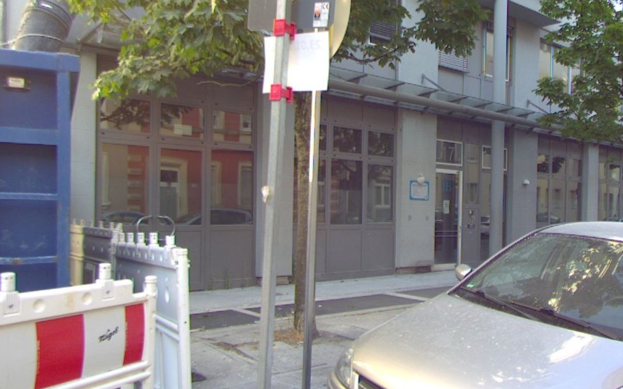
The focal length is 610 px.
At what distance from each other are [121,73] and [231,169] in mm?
13372

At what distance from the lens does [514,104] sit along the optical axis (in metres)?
13.2

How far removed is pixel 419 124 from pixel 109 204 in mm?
6680

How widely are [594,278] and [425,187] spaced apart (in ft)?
32.6

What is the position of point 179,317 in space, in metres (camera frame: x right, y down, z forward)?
(-1.60, 1.45, 7.69)

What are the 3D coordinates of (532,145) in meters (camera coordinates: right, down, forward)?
(5.81, -1.24, 15.66)

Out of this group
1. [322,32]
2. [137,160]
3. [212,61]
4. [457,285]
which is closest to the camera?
[322,32]

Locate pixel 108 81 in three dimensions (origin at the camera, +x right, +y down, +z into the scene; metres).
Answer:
(-1.77, -0.96, 5.67)

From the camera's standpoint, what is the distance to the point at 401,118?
42.4 feet

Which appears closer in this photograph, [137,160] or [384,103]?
[384,103]

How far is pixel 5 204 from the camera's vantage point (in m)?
3.26

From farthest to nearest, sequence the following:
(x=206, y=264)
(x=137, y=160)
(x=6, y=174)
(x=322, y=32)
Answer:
1. (x=137, y=160)
2. (x=206, y=264)
3. (x=6, y=174)
4. (x=322, y=32)

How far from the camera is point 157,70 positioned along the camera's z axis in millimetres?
9851

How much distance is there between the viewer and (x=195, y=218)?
10239mm

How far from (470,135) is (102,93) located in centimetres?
1018

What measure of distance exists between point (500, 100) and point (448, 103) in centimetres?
170

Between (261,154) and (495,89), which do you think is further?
(495,89)

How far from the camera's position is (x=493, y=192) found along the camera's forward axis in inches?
543

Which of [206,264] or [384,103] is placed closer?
[206,264]

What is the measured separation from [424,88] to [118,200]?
5924mm

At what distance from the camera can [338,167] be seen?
1469 cm

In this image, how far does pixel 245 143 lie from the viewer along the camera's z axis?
424 inches

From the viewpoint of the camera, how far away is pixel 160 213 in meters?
9.86
